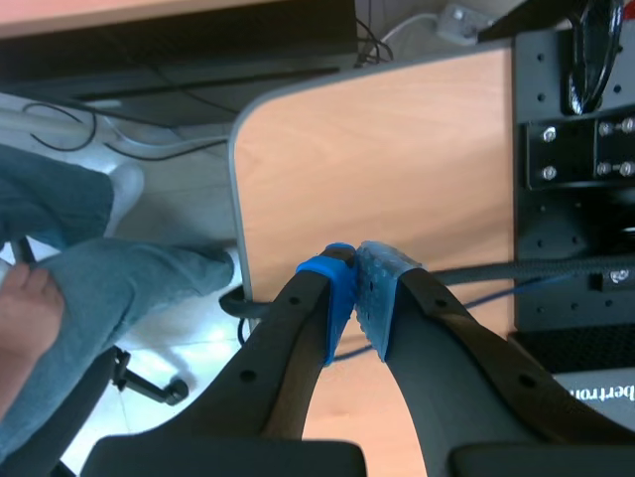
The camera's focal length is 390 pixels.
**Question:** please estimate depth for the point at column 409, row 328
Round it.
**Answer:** about 10 centimetres

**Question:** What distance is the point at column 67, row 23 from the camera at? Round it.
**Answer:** about 33 centimetres

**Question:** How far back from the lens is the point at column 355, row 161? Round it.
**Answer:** about 33 centimetres

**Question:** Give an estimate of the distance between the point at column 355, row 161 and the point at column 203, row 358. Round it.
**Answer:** about 100 centimetres

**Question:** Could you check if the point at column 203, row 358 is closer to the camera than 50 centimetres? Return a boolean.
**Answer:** false

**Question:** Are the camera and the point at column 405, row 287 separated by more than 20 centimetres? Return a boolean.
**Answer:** false

